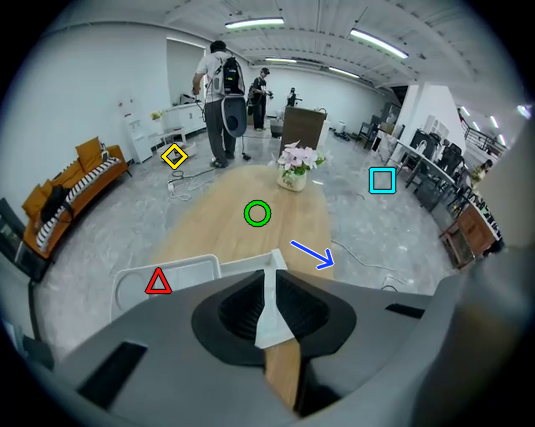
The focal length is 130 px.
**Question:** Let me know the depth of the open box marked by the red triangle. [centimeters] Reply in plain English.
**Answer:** Maybe 18.8 centimetres.

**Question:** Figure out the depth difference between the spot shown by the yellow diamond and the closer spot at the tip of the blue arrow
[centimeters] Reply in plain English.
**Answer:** by 128.8 centimetres

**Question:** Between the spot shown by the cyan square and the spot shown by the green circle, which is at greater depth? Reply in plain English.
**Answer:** The farther one is the spot shown by the cyan square.

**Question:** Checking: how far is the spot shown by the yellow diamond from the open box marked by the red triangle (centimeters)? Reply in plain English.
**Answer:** Close to 214.9 centimetres.

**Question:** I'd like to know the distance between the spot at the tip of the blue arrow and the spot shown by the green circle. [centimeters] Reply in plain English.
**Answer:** It's about 28.8 centimetres.

